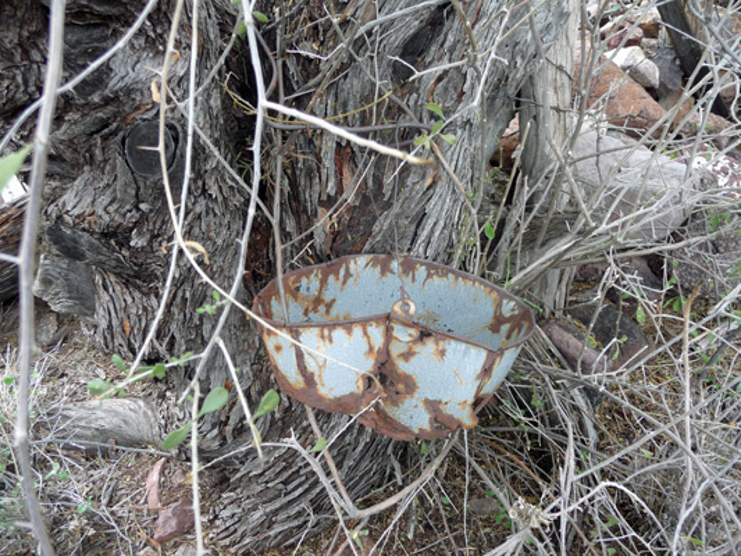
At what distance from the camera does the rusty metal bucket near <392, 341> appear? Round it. around 74 cm
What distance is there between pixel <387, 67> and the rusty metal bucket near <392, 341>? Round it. around 36 cm
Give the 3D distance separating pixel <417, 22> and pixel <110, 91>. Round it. around 36 cm
